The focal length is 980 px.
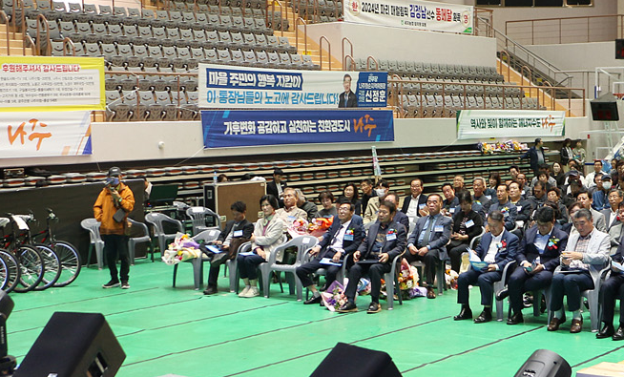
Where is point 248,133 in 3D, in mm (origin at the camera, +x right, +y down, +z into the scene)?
(-1061, -922, 16400)

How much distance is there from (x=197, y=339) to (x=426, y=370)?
2.27 meters

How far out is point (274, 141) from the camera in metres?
16.8

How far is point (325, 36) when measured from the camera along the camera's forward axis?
21394mm

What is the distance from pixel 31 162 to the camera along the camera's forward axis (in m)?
13.7

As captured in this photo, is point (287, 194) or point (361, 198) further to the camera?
point (361, 198)

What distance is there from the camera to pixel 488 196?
45.8ft

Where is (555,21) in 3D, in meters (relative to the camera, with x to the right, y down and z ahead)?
(7.45, -5.09, 29.93)

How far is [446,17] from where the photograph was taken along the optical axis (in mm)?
23577

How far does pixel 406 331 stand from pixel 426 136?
11.4 meters

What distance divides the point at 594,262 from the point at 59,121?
8.04 metres

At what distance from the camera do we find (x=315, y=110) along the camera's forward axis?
57.0ft

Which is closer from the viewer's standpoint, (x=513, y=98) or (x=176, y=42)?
(x=176, y=42)

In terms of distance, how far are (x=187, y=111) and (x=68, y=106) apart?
2616mm

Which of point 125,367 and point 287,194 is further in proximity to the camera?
point 287,194

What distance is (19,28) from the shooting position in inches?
647

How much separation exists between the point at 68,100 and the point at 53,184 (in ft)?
3.95

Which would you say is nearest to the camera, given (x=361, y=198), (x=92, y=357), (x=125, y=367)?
(x=92, y=357)

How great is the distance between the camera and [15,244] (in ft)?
39.8

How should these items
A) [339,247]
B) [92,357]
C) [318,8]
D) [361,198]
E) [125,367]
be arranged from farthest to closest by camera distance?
1. [318,8]
2. [361,198]
3. [339,247]
4. [125,367]
5. [92,357]

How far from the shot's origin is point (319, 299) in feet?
35.6

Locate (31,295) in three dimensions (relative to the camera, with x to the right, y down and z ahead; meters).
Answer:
(-3.25, 1.24, 11.34)

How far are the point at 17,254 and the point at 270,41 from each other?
9588 millimetres
